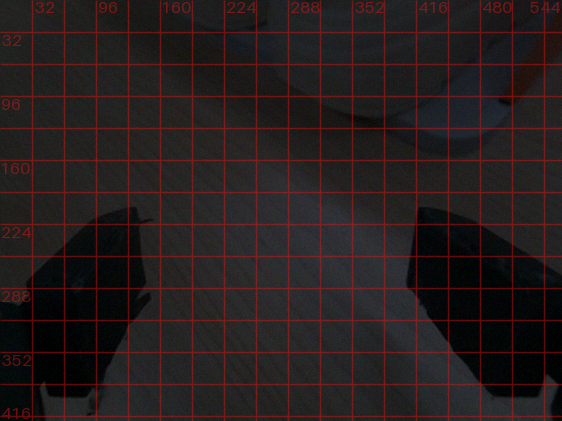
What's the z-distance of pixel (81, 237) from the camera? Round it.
0.08 m

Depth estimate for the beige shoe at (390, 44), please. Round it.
0.15 m

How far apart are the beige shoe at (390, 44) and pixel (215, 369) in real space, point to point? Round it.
0.15 m

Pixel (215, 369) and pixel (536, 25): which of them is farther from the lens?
pixel (536, 25)

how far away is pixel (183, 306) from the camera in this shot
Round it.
0.17 m

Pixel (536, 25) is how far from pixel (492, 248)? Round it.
0.17 m

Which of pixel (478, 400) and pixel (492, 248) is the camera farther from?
pixel (478, 400)

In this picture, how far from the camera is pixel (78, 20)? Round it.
0.29 m

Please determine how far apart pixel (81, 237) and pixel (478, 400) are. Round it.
0.14 m

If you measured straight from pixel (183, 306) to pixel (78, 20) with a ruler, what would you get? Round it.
0.26 m

